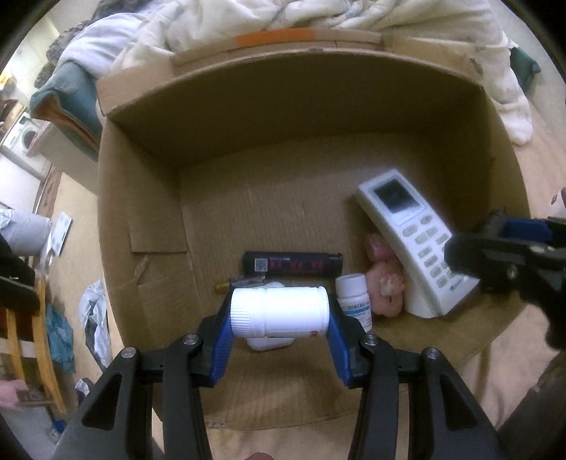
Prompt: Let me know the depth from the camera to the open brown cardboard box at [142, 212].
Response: Somewhere near 11.7 centimetres.

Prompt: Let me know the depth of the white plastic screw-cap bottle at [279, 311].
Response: Somewhere near 9.7 centimetres.

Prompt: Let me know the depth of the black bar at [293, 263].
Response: Somewhere near 16.9 centimetres.

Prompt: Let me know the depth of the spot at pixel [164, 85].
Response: Somewhere near 8.1 centimetres.

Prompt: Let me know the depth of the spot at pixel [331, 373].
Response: Somewhere near 11.6 centimetres.

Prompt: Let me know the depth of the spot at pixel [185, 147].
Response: Somewhere near 14.8 centimetres.

